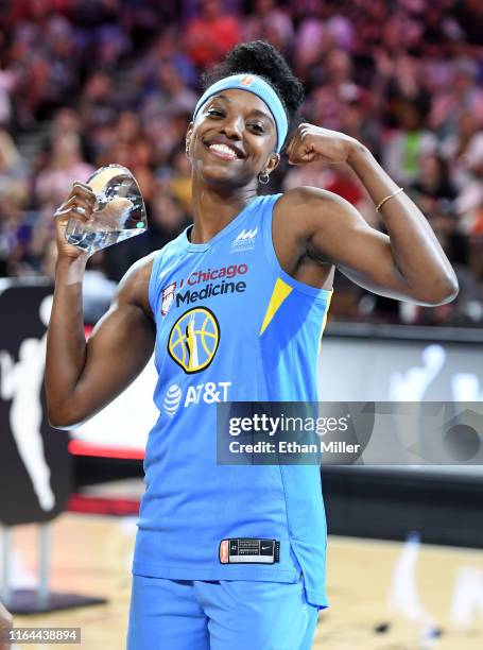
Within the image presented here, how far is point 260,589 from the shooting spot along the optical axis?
3.85 metres

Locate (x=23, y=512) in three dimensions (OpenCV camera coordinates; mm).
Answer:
(-1035, 891, 9128)

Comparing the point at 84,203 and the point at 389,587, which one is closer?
the point at 84,203

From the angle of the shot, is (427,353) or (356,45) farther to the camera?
(356,45)

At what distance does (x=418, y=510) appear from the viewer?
11.3m

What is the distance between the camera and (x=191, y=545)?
397 centimetres

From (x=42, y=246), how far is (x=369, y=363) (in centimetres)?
483

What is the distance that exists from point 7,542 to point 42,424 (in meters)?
0.60

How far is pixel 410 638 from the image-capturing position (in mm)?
8026

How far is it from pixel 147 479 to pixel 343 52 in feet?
48.1

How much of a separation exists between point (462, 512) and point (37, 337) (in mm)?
2888

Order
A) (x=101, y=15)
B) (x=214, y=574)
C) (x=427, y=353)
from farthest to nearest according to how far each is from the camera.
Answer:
(x=101, y=15) > (x=427, y=353) > (x=214, y=574)

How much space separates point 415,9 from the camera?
1893cm

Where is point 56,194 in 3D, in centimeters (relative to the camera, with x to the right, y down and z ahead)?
(-171, -121, 1779)

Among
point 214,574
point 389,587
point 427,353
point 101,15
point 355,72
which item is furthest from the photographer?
point 101,15

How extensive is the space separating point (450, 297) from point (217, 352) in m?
0.51

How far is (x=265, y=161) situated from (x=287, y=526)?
2.83 ft

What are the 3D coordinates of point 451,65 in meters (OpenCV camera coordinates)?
(2.00, -2.47, 18.29)

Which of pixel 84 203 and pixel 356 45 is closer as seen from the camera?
pixel 84 203

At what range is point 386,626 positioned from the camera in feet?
27.3

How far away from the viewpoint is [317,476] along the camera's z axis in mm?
4144

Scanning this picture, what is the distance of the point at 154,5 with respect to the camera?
23.9m

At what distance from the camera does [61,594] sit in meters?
9.26
